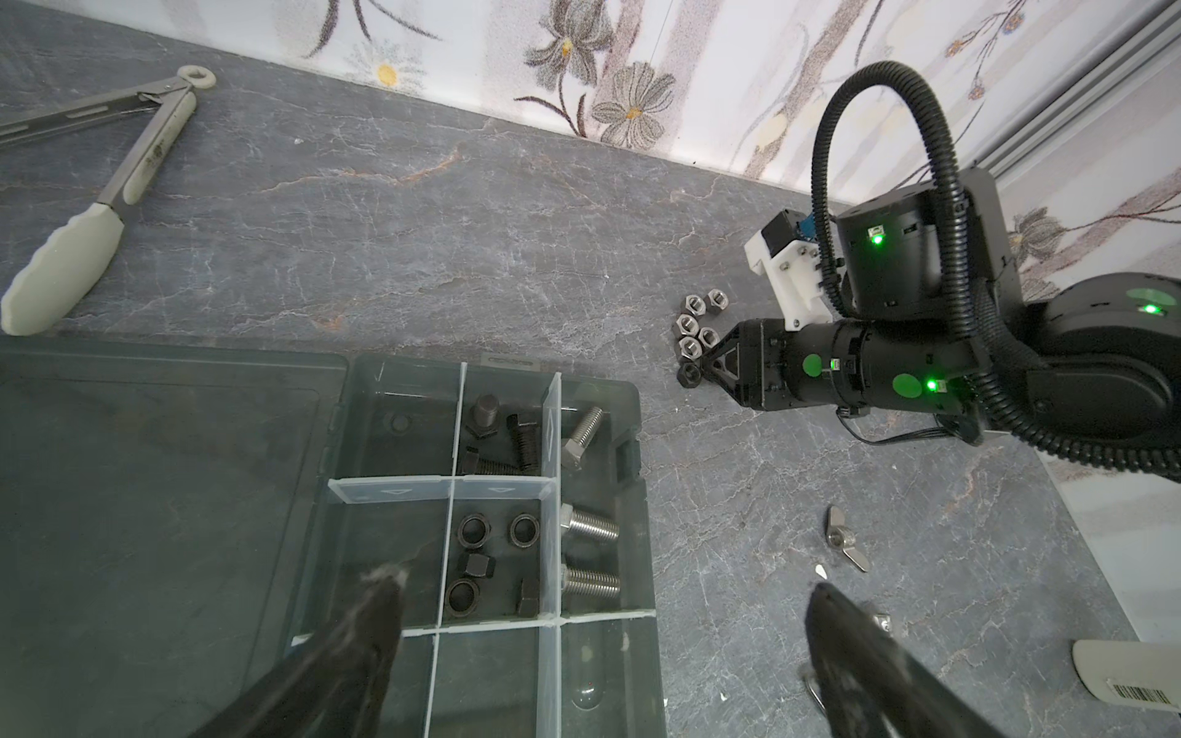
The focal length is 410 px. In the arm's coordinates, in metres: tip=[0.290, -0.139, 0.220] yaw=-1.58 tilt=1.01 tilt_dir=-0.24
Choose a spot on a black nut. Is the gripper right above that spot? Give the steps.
Black nut: pixel (477, 564)
Spot straight below the gripper: (488, 608)
Gap right in the picture ~ -0.012 m
Gap up in the picture ~ 0.022 m
Picture right, in the arm's axes = (cos(yaw), sin(yaw)) = (cos(-1.58), sin(-1.58)) = (-0.009, -1.000)
Picture up, in the arm's axes = (-sin(yaw), cos(yaw)) = (1.000, -0.009)
Move = gap right * picture right + gap up * picture up = -0.012 * (-0.009, -1.000) + 0.022 * (1.000, -0.009) = (0.022, 0.012) m
Goal = tip + move = (0.290, -0.139) + (0.022, 0.012) = (0.312, -0.127) m
Length of the move = sqrt(0.022**2 + 0.012**2) = 0.025 m
Lined up (within 0.02 m)? 0.025 >= 0.02, so no
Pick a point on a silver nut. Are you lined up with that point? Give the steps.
Silver nut: pixel (691, 347)
Spot straight below the gripper: (488, 608)
Gap right in the picture ~ 0.170 m
Gap up in the picture ~ 0.214 m
Picture right, in the arm's axes = (cos(yaw), sin(yaw)) = (cos(-1.58), sin(-1.58)) = (-0.009, -1.000)
Picture up, in the arm's axes = (-sin(yaw), cos(yaw)) = (1.000, -0.009)
Move = gap right * picture right + gap up * picture up = 0.170 * (-0.009, -1.000) + 0.214 * (1.000, -0.009) = (0.212, -0.172) m
Goal = tip + move = (0.290, -0.139) + (0.212, -0.172) = (0.502, -0.311) m
Length of the move = sqrt(0.212**2 + (-0.172)**2) = 0.273 m
Lined up (within 0.02 m)? 0.273 >= 0.02, so no
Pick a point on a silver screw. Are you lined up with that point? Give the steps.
Silver screw: pixel (584, 524)
Spot straight below the gripper: (488, 608)
Gap right in the picture ~ 0.059 m
Gap up in the picture ~ 0.049 m
Picture right, in the arm's axes = (cos(yaw), sin(yaw)) = (cos(-1.58), sin(-1.58)) = (-0.009, -1.000)
Picture up, in the arm's axes = (-sin(yaw), cos(yaw)) = (1.000, -0.009)
Move = gap right * picture right + gap up * picture up = 0.059 * (-0.009, -1.000) + 0.049 * (1.000, -0.009) = (0.048, -0.059) m
Goal = tip + move = (0.290, -0.139) + (0.048, -0.059) = (0.338, -0.198) m
Length of the move = sqrt(0.048**2 + (-0.059)**2) = 0.076 m
Lined up (within 0.02 m)? 0.076 >= 0.02, so no
